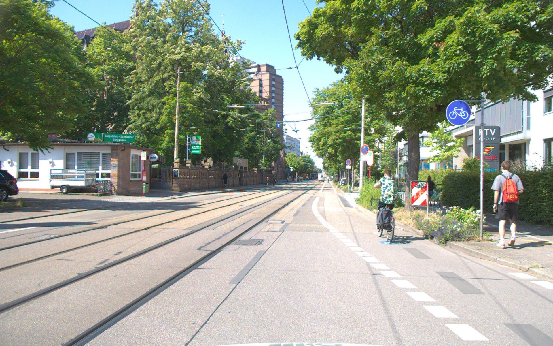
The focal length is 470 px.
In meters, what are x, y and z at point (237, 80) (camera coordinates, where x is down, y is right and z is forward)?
(-12.23, -6.30, 66.59)

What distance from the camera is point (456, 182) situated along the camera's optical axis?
24028 millimetres

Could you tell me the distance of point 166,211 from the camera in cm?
2021

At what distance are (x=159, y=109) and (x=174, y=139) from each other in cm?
839

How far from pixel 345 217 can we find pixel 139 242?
30.1ft

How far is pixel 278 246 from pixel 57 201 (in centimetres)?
1937

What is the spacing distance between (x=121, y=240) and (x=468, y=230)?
27.6 feet

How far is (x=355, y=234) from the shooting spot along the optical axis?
12.4m

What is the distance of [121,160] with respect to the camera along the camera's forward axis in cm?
3277

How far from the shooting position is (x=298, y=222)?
51.0 ft

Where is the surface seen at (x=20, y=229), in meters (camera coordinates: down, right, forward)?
(1.60, -7.32, 13.05)

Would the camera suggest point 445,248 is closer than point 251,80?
Yes

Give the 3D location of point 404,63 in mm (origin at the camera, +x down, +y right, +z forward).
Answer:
(-3126, 3771, 14246)

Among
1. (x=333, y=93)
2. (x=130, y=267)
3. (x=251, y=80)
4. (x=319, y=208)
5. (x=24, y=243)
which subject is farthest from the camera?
(x=251, y=80)

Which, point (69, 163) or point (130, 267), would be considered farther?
point (69, 163)

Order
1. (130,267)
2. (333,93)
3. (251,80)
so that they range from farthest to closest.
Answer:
(251,80), (333,93), (130,267)

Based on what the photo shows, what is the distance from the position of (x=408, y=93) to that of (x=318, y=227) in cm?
455

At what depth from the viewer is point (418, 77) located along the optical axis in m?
12.1

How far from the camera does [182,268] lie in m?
7.82

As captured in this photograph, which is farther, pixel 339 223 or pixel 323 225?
pixel 339 223

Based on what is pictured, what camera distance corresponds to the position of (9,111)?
75.1 ft

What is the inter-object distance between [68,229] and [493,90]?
470 inches

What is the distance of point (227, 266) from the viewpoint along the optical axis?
7961mm
